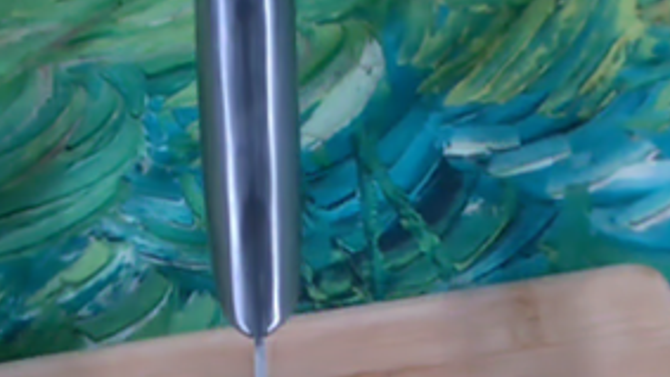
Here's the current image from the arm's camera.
How far from the camera would you say pixel (190, 240) is in centimetres? Answer in a sentence.
Answer: It's about 30.2cm away.
Depth of pixel (604, 27) from the viewer in centimetres? Tell me briefly.
Answer: Roughly 32.0cm.
What's the as-the-crow-flies distance from pixel (147, 141) to pixel (604, 27) in centimetres? Tell me briefly.
Answer: Close to 13.7cm.
What's the camera's distance to pixel (337, 273) in centimetres? Tell me briefly.
Answer: Roughly 30.6cm.
